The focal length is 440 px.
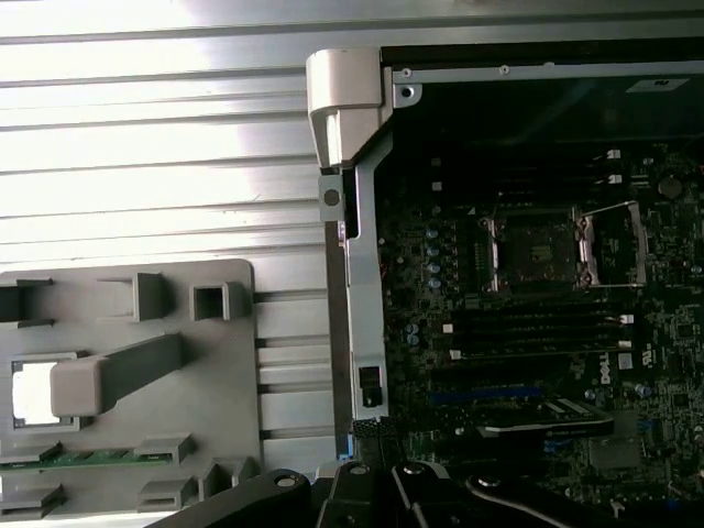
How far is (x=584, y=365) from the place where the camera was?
0.36 meters

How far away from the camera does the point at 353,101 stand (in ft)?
0.70

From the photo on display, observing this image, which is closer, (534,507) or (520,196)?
(534,507)

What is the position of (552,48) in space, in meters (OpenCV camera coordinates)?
(0.102, -0.111, 0.218)

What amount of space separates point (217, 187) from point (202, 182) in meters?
0.01

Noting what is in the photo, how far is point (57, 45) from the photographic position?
38.5cm

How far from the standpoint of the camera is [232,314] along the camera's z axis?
34.5 cm

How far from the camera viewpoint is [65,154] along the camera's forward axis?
1.255ft

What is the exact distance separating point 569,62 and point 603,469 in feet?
1.06

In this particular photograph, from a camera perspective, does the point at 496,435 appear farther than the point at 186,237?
No

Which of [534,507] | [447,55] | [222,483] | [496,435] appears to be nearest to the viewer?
[534,507]

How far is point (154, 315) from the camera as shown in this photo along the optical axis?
35.9 cm

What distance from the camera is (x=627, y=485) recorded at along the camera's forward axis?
0.36 meters

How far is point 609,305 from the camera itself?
0.36 meters

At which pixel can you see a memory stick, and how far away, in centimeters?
(100,458), 35.2 centimeters

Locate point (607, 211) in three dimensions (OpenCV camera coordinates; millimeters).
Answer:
(219, -48, 368)

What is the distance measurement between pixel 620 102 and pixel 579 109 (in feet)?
0.09

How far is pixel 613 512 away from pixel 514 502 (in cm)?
35.8
